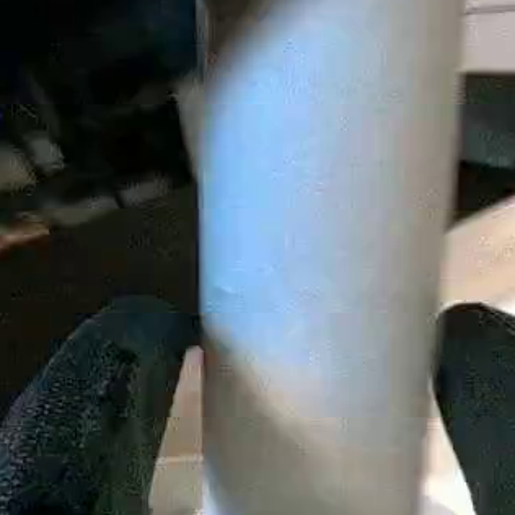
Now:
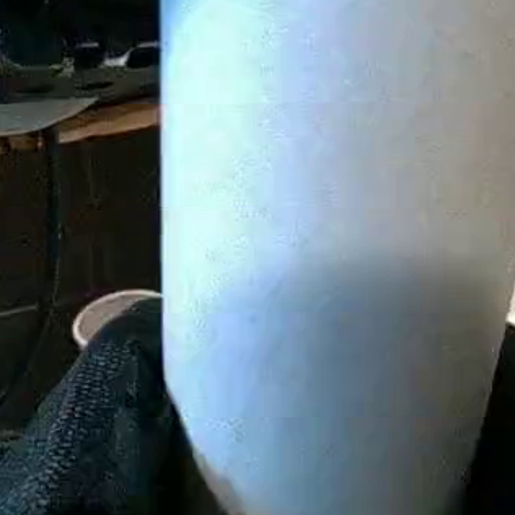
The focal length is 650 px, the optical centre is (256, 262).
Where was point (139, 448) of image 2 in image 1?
on the gripper
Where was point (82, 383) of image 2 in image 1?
on the gripper
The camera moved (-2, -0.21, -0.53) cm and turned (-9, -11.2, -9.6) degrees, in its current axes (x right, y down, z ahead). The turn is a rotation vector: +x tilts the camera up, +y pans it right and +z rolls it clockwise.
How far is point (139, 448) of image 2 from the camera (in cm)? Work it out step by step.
Match in image 1: it moves with the camera, so can't triangulate
Depth by eye ≈ 7.5 cm
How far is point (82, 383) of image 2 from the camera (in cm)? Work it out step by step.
Match in image 1: it moves with the camera, so can't triangulate
Depth by eye ≈ 7.9 cm
